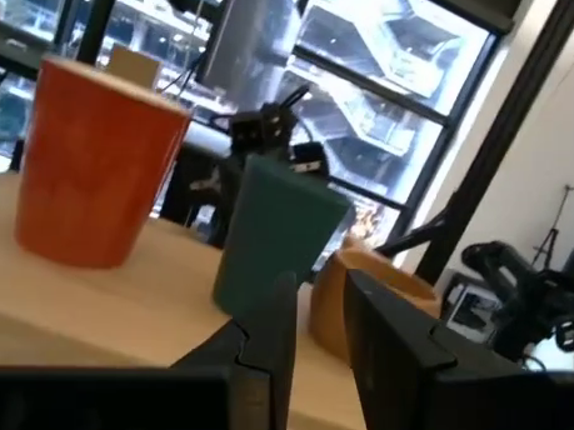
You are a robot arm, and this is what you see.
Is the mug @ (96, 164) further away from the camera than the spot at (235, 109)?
no
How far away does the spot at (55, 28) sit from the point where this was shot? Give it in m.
Approximately 2.657 meters.
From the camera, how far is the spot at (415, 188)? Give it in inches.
141.8 inches, roughly.
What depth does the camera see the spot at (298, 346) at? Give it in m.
It's 0.283 meters away.
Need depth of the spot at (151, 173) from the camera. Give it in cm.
About 26.3 centimeters.
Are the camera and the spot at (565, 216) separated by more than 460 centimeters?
no
